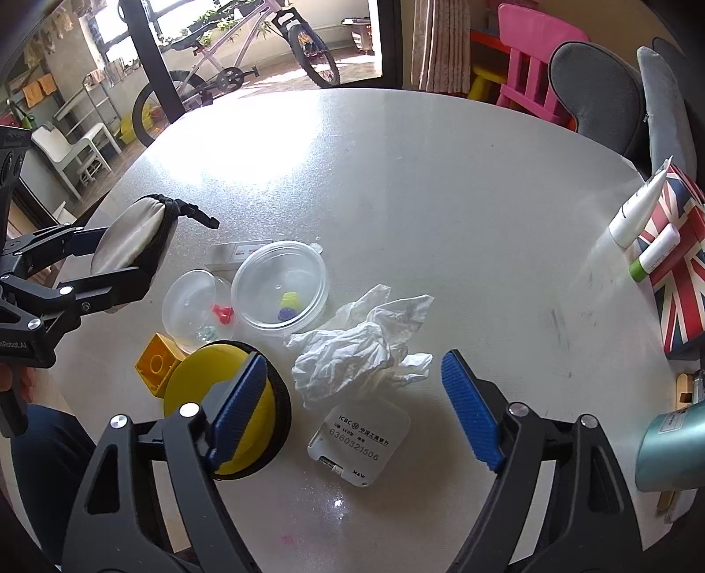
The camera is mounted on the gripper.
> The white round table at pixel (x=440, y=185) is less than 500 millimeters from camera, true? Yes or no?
yes
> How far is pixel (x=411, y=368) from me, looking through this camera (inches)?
5.0 inches
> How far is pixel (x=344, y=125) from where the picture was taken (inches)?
10.8 inches
